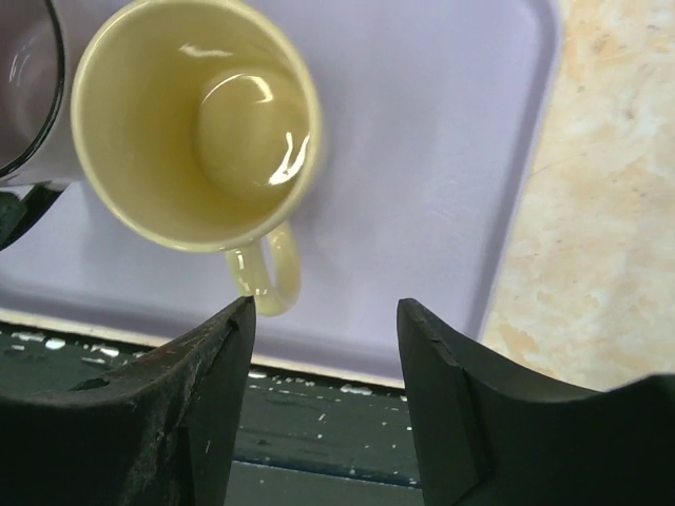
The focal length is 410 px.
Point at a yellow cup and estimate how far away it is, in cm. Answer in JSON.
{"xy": [197, 127], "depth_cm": 20.8}
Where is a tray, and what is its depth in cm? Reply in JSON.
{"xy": [435, 90], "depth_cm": 21.5}
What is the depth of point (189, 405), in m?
0.081
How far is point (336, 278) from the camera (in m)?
0.239
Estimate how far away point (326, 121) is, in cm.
22.0
